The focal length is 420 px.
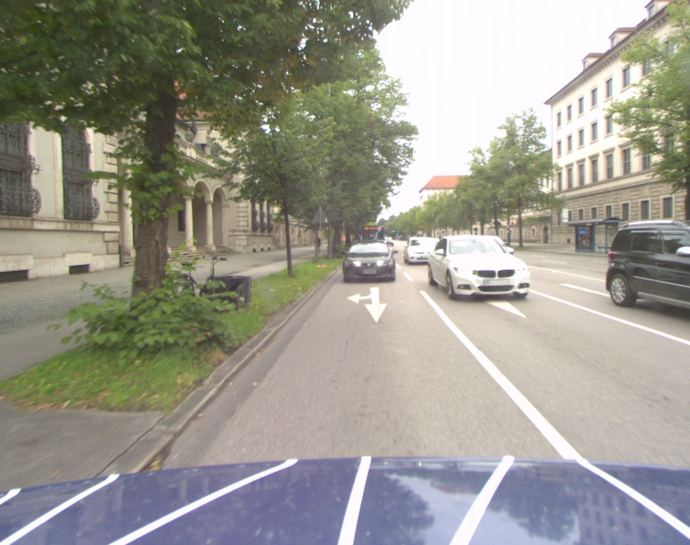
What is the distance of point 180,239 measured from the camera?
3700 cm

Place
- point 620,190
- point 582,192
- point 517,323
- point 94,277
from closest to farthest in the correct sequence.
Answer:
point 517,323
point 94,277
point 620,190
point 582,192

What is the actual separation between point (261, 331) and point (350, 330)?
159 cm

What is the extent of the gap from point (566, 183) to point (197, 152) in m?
45.6

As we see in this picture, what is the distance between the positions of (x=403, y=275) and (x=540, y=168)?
98.6 feet

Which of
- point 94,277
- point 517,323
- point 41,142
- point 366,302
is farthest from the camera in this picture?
point 94,277

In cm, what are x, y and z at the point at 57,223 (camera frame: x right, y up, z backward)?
(-1041, 181, -1588)

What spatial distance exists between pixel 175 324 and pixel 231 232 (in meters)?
35.5

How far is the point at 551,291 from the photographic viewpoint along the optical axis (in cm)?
1159

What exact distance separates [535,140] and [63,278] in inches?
1764

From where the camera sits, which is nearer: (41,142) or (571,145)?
(41,142)

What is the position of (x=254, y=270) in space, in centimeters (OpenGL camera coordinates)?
(-426, 15, -2042)

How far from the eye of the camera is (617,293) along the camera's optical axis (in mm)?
8180

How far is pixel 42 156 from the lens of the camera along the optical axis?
15.2 metres

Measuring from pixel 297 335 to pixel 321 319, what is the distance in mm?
1312

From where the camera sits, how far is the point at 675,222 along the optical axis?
33.7 m

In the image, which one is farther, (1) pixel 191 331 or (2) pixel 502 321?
(2) pixel 502 321

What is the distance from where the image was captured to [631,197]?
39.3 m

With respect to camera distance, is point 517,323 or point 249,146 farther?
point 249,146

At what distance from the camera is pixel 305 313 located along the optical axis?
9442 millimetres

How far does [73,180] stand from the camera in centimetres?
1680

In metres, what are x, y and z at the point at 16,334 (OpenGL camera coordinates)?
(-5.49, -1.03, -7.47)

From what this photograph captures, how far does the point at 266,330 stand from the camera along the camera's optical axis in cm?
746
